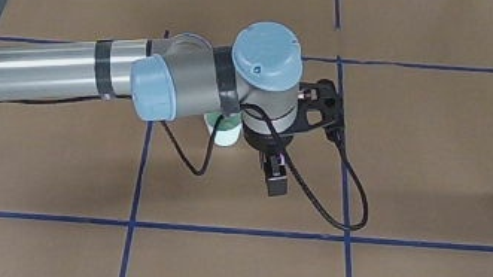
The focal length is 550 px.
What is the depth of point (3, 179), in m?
1.073
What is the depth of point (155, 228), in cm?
101.9
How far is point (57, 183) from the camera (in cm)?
106.6
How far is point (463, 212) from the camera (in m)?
1.037
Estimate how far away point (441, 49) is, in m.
1.260
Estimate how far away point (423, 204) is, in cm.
104.8
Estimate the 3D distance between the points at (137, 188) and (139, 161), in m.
0.056
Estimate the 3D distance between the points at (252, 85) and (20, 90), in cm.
32.9
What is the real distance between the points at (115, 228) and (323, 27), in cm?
64.7
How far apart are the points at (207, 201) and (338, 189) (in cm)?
25.3
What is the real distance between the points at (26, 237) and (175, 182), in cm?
28.7
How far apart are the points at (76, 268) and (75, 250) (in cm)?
3.2
